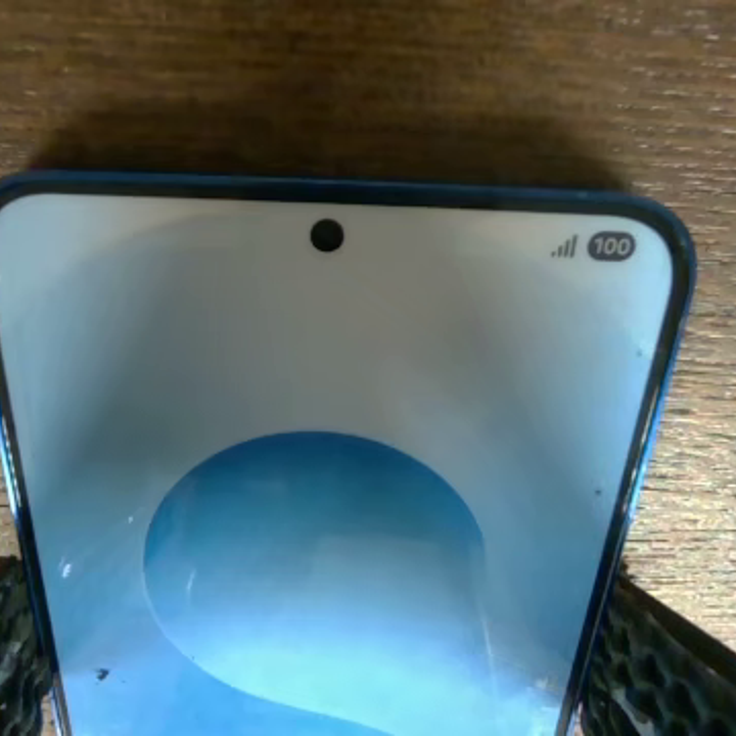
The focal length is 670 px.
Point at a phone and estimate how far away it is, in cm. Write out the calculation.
Location: (332, 371)
Edges: (1, 453), (647, 453)
Apparent span = 647 - 1 = 646 px
True span ≈ 7.5 cm
Depth = focal length * true span / apparent span = 670 * 7.5 / 646 = 7.8 cm
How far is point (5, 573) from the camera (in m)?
0.086
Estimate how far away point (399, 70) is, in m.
0.070
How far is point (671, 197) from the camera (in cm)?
7.5
